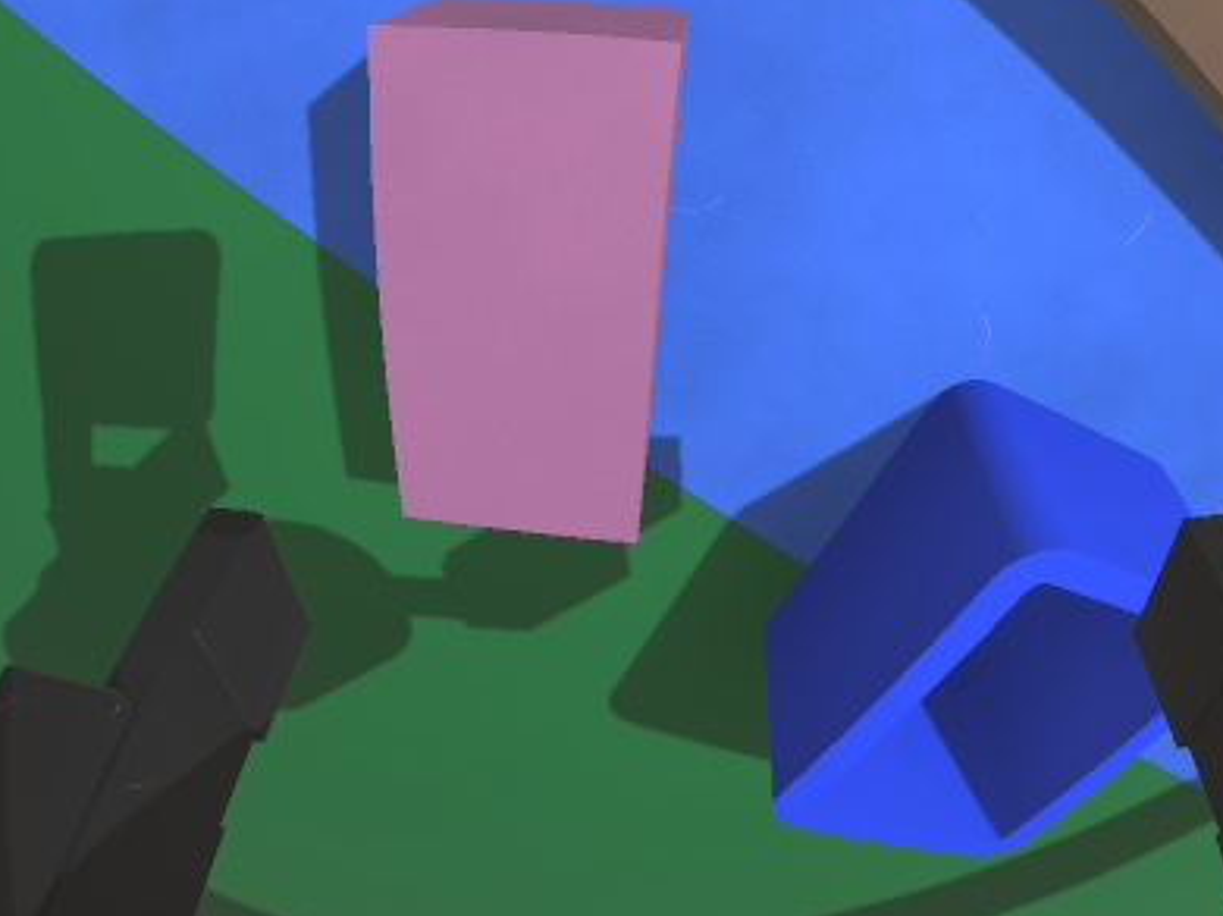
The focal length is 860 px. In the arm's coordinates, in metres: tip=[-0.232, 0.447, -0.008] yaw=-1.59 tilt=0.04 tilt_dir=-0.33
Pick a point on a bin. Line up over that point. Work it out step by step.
Bin: pixel (932, 591)
Where the gripper would land: (719, 272)
Offset right in the image: about 0.038 m
Offset up in the image: about -0.042 m
Image right, in the arm's axes = (cos(yaw), sin(yaw)) = (cos(-1.59), sin(-1.59)) = (-0.019, -1.000)
Image up, in the arm's axes = (-sin(yaw), cos(yaw)) = (1.000, -0.019)
Move = offset right * image right + offset up * image up = 0.038 * (-0.019, -1.000) + (-0.042) * (1.000, -0.019) = (-0.043, -0.037) m
Target = tip + move = (-0.232, 0.447) + (-0.043, -0.037) = (-0.275, 0.410) m
Length of the move = sqrt((-0.043)^2 + (-0.037)^2) = 0.057 m
Lined up before moving (within 0.02 m)? 0.057 >= 0.02, so no
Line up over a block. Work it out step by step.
Block: pixel (522, 252)
Where the gripper would land: (719, 272)
Offset right in the image: about -0.028 m
Offset up in the image: about 0.020 m
Image right, in the arm's axes = (cos(yaw), sin(yaw)) = (cos(-1.59), sin(-1.59)) = (-0.019, -1.000)
Image up, in the arm's axes = (-sin(yaw), cos(yaw)) = (1.000, -0.019)
Move = offset right * image right + offset up * image up = -0.028 * (-0.019, -1.000) + 0.020 * (1.000, -0.019) = (0.021, 0.028) m
Target = tip + move = (-0.232, 0.447) + (0.021, 0.028) = (-0.211, 0.475) m
Length of the move = sqrt(0.021^2 + 0.028^2) = 0.035 m
Lined up before moving (within 0.02 m)? 0.035 >= 0.02, so no
